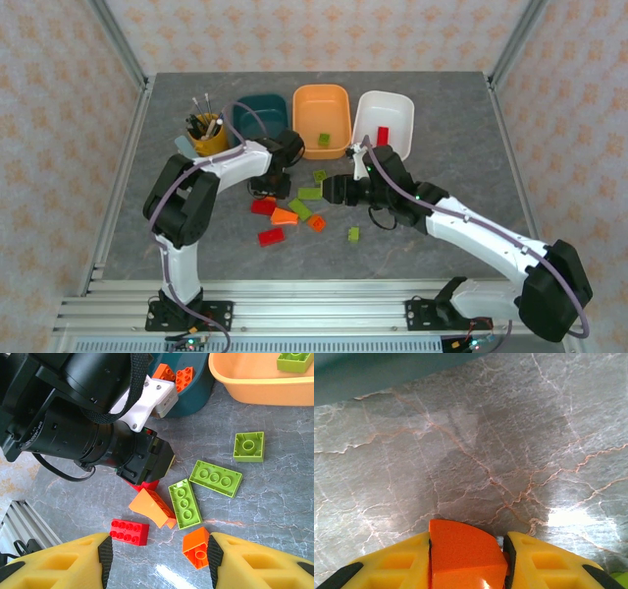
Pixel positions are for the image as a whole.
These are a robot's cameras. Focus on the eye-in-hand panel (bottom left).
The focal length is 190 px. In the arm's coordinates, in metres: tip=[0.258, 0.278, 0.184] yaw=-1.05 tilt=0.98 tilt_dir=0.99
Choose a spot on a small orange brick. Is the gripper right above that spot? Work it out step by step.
Small orange brick: at (198, 547)
Spot straight below the gripper: (240, 544)
Gap right in the image ≈ -0.041 m
Gap up in the image ≈ -0.004 m
Image right, in the arm's axes = (cos(yaw), sin(yaw)) = (cos(-1.05), sin(-1.05)) = (0.498, -0.867)
Image up, in the arm's axes = (-sin(yaw), cos(yaw)) = (0.867, 0.498)
Move = gap right * image right + gap up * image up = -0.041 * (0.498, -0.867) + (-0.004) * (0.867, 0.498) = (-0.024, 0.034) m
Target = tip + move = (0.258, 0.278) + (-0.024, 0.034) = (0.234, 0.312) m
Distance to move = sqrt((-0.024)^2 + 0.034^2) = 0.042 m
Lined up (within 0.02 m)? 0.042 >= 0.02, so no
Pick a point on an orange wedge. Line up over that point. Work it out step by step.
Orange wedge: at (152, 508)
Spot straight below the gripper: (240, 544)
Gap right in the image ≈ -0.102 m
Gap up in the image ≈ 0.047 m
Image right, in the arm's axes = (cos(yaw), sin(yaw)) = (cos(-1.05), sin(-1.05)) = (0.498, -0.867)
Image up, in the arm's axes = (-sin(yaw), cos(yaw)) = (0.867, 0.498)
Move = gap right * image right + gap up * image up = -0.102 * (0.498, -0.867) + 0.047 * (0.867, 0.498) = (-0.010, 0.112) m
Target = tip + move = (0.258, 0.278) + (-0.010, 0.112) = (0.248, 0.390) m
Distance to move = sqrt((-0.010)^2 + 0.112^2) = 0.112 m
Already lined up (within 0.02 m)? 0.112 >= 0.02, so no
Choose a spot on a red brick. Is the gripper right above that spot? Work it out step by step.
Red brick: at (129, 531)
Spot straight below the gripper: (240, 544)
Gap right in the image ≈ -0.155 m
Gap up in the image ≈ 0.019 m
Image right, in the arm's axes = (cos(yaw), sin(yaw)) = (cos(-1.05), sin(-1.05)) = (0.498, -0.867)
Image up, in the arm's axes = (-sin(yaw), cos(yaw)) = (0.867, 0.498)
Move = gap right * image right + gap up * image up = -0.155 * (0.498, -0.867) + 0.019 * (0.867, 0.498) = (-0.061, 0.144) m
Target = tip + move = (0.258, 0.278) + (-0.061, 0.144) = (0.197, 0.422) m
Distance to move = sqrt((-0.061)^2 + 0.144^2) = 0.156 m
Lined up (within 0.02 m)? 0.156 >= 0.02, so no
